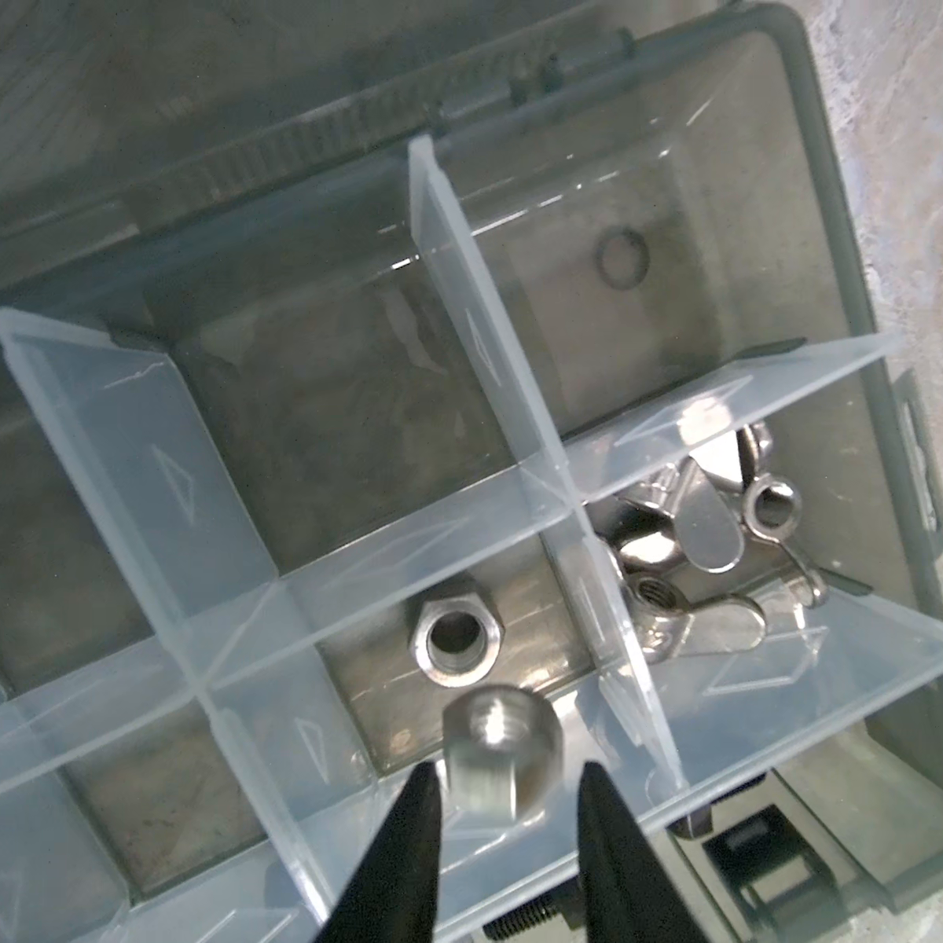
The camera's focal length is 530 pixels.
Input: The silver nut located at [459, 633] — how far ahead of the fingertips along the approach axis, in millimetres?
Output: 58 millimetres
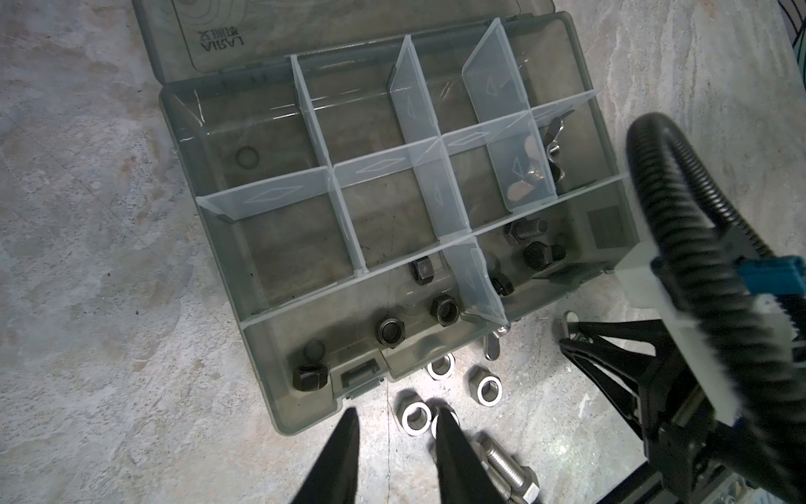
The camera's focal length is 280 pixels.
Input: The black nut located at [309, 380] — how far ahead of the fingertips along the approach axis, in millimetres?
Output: 74 millimetres
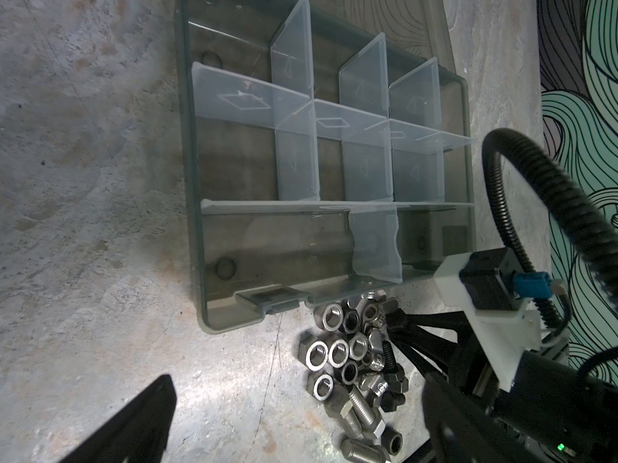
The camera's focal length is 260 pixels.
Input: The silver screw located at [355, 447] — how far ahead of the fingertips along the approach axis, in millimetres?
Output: 72 millimetres
